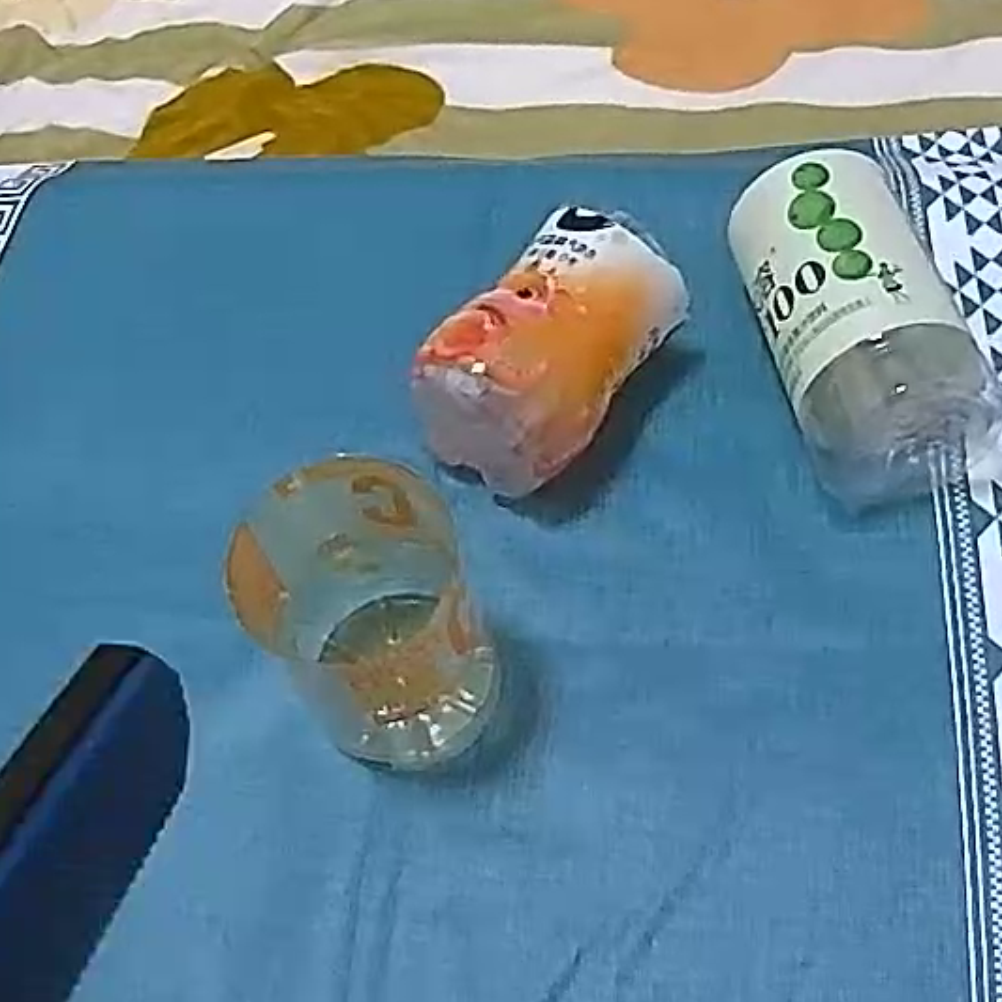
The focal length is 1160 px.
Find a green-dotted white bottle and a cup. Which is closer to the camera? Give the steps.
Green-dotted white bottle: pixel (880, 363), depth ≈ 33.6 cm
Cup: pixel (348, 583), depth ≈ 27.5 cm
Comparison: 27.5 < 33.6
Answer: cup
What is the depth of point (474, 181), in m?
0.47
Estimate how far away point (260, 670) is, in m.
0.34
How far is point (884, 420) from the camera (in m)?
0.34
